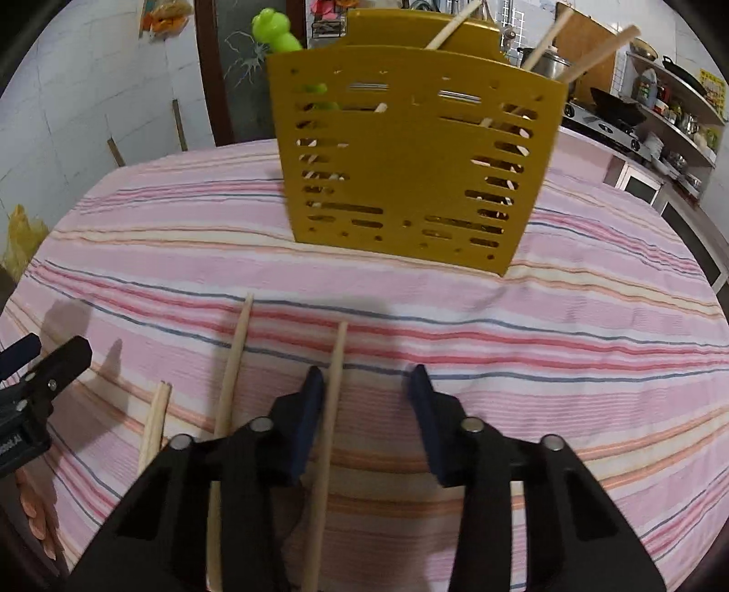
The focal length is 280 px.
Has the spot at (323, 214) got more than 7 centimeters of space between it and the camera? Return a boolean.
true
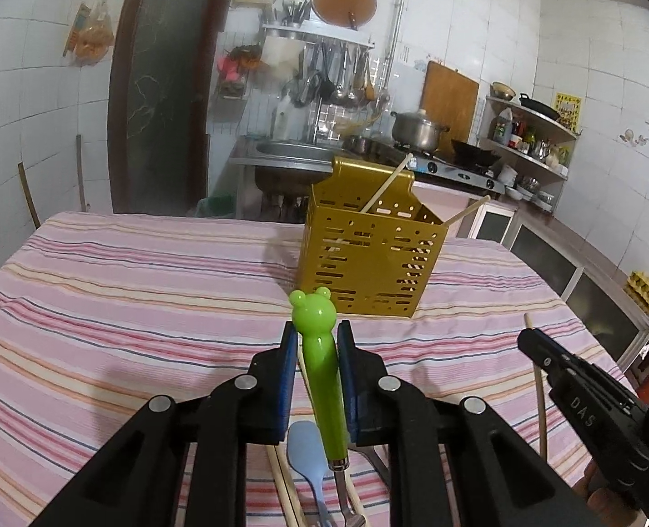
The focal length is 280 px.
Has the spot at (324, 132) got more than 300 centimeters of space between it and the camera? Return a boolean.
false
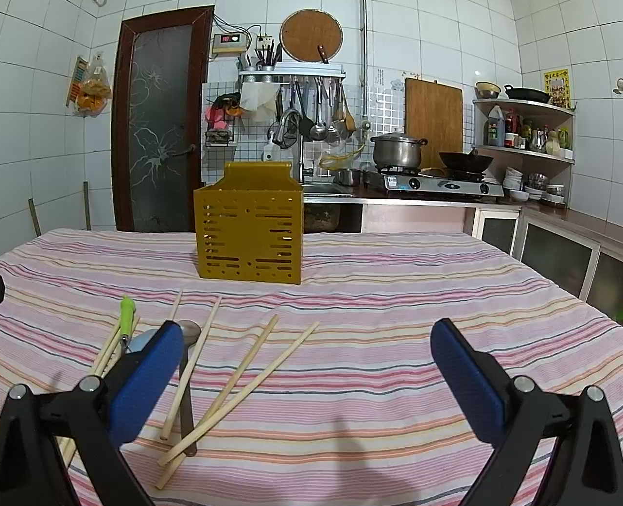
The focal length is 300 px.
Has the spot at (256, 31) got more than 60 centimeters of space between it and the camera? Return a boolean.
true
